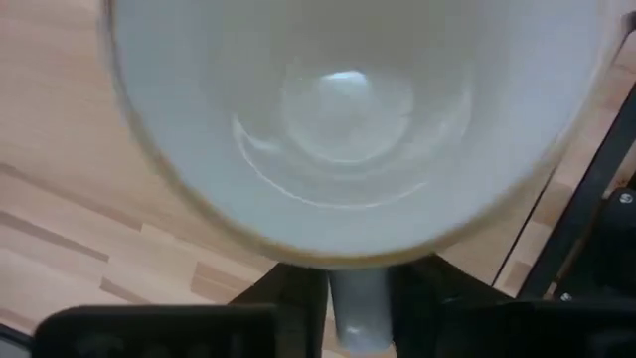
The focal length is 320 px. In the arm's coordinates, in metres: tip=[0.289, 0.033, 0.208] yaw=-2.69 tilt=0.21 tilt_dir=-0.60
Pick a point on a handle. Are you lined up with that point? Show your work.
Handle: at (363, 324)
Going straight down, the gripper lands at: (353, 160)
Offset right in the image ~ 0.005 m
Offset up in the image ~ -0.011 m
Image right, in the arm's axes = (cos(yaw), sin(yaw)) = (cos(-2.69), sin(-2.69)) = (-0.900, -0.436)
Image up, in the arm's axes = (-sin(yaw), cos(yaw)) = (0.436, -0.900)
Move = offset right * image right + offset up * image up = 0.005 * (-0.900, -0.436) + (-0.011) * (0.436, -0.900) = (-0.009, 0.008) m
Target = tip + move = (0.289, 0.033) + (-0.009, 0.008) = (0.280, 0.041) m
Distance to move = sqrt((-0.009)**2 + 0.008**2) = 0.012 m
Lined up (within 0.02 m)? 0.012 < 0.02, so yes
